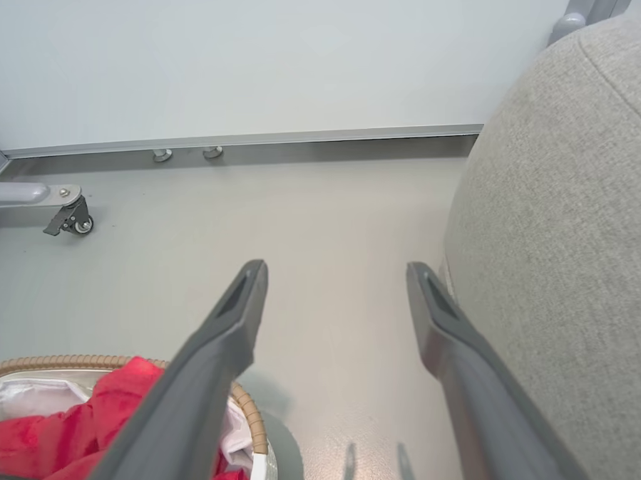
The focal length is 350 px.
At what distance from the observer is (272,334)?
0.451 m

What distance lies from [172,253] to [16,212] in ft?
1.227

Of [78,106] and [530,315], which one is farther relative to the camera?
[78,106]

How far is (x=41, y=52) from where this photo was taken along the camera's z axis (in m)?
0.496

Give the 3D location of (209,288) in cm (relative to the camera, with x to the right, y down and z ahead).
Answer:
(-16.0, 7.1, 50.5)

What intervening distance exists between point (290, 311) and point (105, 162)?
1.791ft

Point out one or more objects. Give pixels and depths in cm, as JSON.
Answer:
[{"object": "castor", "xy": [75, 221], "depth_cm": 57.0}, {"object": "wall", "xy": [224, 58], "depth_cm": 49.4}]

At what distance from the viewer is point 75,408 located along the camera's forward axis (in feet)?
0.909

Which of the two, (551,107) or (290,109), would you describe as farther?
(290,109)

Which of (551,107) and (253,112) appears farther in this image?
(253,112)

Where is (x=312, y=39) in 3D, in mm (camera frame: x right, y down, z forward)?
(-10, -270, 468)

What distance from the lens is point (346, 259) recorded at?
511mm

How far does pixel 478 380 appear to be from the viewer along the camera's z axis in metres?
0.068

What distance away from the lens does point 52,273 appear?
1.824 ft

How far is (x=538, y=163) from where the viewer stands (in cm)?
19.6

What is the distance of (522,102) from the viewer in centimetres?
22.6

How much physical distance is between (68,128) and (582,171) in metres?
0.732

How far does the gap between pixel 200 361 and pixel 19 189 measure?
0.672m
